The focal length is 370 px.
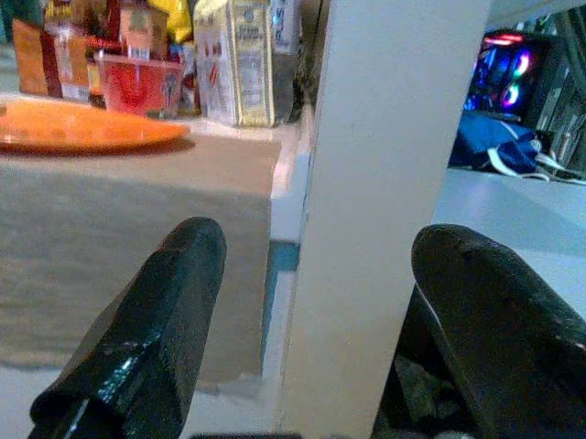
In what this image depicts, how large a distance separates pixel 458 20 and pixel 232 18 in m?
0.391

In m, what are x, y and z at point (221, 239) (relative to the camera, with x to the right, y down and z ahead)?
(-0.020, 0.007, 0.102)

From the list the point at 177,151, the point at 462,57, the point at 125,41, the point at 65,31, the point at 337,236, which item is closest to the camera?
the point at 462,57

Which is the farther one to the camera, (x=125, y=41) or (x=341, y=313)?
(x=125, y=41)

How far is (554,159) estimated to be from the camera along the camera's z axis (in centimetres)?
103.5

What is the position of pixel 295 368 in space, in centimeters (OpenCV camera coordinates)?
(0.2, 13.8, 33.2)

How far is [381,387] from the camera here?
334 mm

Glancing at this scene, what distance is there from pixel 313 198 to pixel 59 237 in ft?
0.670

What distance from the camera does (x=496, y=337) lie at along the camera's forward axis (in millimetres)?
70

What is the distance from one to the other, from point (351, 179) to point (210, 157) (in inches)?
6.32

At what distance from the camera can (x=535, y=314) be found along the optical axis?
0.062 metres

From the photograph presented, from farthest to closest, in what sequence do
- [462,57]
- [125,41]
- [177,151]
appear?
[125,41]
[177,151]
[462,57]

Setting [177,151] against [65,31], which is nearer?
[177,151]

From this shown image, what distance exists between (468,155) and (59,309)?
90.6 centimetres

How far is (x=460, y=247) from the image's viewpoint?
3.30 inches

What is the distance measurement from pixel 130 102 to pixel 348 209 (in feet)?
1.367

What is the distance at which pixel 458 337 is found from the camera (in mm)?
84

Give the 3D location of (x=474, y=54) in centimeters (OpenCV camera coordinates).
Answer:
(11.6, -10.2, 23.4)

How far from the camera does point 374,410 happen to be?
34.4cm

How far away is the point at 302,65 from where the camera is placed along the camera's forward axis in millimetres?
686

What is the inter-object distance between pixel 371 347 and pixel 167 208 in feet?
0.675

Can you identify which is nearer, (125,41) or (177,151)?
(177,151)

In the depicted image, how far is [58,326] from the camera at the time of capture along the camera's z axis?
0.331 m
